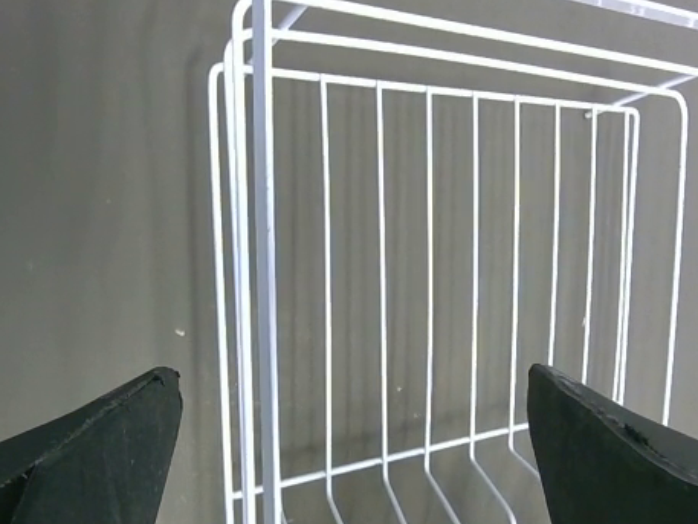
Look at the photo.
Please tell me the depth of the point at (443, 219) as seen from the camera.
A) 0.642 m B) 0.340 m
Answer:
B
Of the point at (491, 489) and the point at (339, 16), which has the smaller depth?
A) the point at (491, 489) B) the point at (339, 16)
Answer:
B
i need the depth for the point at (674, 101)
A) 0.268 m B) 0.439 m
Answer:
B
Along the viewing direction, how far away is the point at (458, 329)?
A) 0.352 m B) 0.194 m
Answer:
A
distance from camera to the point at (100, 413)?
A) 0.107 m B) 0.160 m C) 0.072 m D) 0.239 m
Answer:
A
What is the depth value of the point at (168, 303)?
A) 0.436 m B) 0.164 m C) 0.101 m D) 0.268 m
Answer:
D
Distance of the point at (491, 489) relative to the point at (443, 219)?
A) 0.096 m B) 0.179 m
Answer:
B
